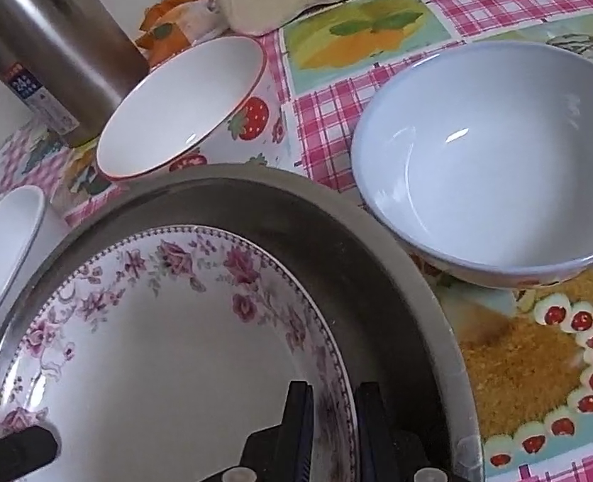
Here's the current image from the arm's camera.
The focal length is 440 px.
Quick one: the pale blue bowl seen at x=507, y=162 nearer the lens than pixel x=340, y=53? -> yes
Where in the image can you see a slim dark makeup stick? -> I can't find the slim dark makeup stick in this picture.
At which pixel can you see a floral plate, and how far away, in cm? -> x=163, y=347, 17.5 cm
Which of pixel x=402, y=287 and pixel x=472, y=33 is the camera farther from? -> pixel x=472, y=33
camera to pixel x=64, y=180 distance pls
(in cm) -> 37.3 cm
